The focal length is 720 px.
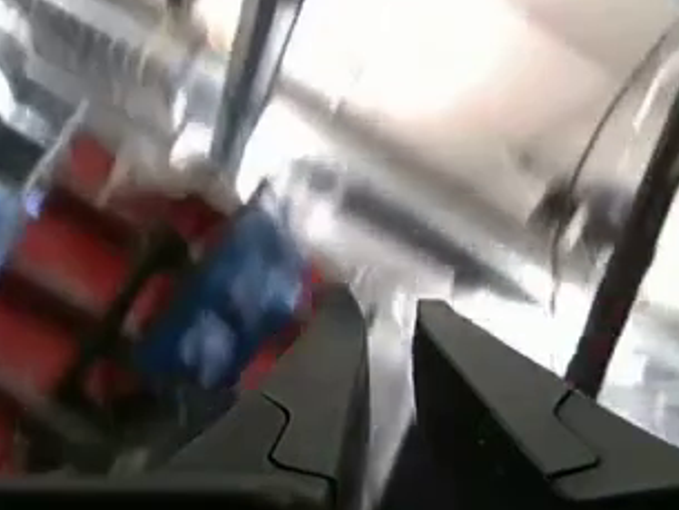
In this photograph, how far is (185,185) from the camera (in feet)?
8.232

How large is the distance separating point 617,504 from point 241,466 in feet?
0.095

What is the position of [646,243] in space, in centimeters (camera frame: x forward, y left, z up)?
(86.4, -36.3, 1.4)

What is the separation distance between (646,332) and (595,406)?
446.6 centimetres

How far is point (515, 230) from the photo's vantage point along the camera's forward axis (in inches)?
149.42

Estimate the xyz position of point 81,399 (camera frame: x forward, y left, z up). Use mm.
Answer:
(1296, 464, -258)

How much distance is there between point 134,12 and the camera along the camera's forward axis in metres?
3.359

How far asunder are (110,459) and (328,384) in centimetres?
124.0

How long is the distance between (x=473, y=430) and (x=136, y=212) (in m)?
2.560

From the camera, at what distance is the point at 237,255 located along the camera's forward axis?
1.345m

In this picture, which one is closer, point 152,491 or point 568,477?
point 152,491

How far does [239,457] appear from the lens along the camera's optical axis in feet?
0.205

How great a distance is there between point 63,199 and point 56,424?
145.1cm

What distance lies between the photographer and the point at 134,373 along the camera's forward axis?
124.3 cm

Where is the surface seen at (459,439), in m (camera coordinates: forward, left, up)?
(0.084, -0.014, -0.021)

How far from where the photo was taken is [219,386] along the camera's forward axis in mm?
1711

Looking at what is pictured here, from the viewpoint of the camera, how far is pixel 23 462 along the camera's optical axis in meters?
1.266

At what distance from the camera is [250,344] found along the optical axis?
175.8cm

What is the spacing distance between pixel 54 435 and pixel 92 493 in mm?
1311
